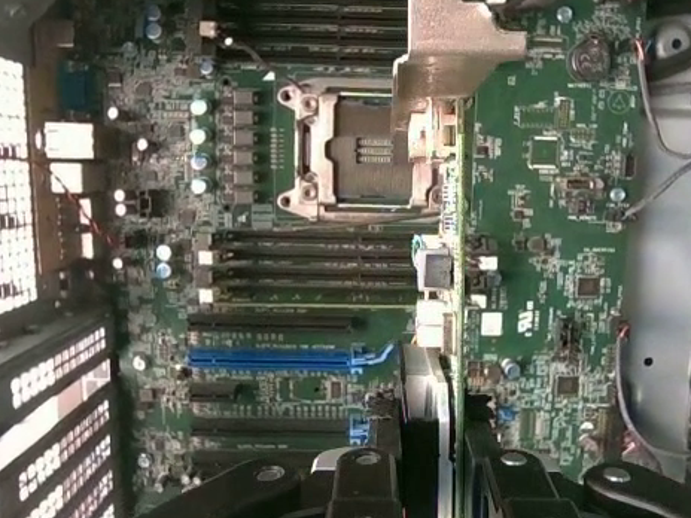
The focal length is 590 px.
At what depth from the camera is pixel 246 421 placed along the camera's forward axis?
0.342 metres

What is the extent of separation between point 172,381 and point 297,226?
0.115 meters

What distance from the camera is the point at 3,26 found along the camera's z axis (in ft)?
0.836

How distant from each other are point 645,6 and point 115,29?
0.281m

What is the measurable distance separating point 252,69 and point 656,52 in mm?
223

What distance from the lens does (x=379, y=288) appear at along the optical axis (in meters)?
0.324

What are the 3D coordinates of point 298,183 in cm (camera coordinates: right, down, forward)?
(-2.5, -4.0, 31.7)

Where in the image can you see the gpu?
[428,331]

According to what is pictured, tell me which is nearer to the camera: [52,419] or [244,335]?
[52,419]

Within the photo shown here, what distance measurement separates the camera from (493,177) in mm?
314

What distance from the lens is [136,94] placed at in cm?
31.8

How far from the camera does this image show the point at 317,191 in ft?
1.036

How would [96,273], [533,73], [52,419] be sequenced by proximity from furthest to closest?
[96,273] → [533,73] → [52,419]

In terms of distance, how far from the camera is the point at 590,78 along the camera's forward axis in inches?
11.75

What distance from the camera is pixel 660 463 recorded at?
0.335 metres

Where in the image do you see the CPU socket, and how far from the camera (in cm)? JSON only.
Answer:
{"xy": [352, 151], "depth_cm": 31.3}

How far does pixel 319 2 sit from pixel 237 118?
0.074 metres

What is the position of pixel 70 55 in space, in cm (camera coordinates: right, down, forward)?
(-14.2, -10.6, 31.3)

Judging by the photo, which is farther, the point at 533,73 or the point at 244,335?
the point at 244,335
